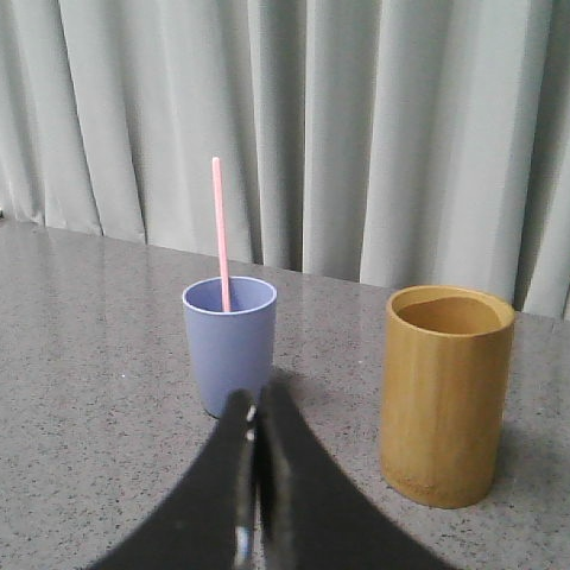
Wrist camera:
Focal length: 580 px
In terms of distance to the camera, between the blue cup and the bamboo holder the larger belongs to the blue cup.
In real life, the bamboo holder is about six inches long.
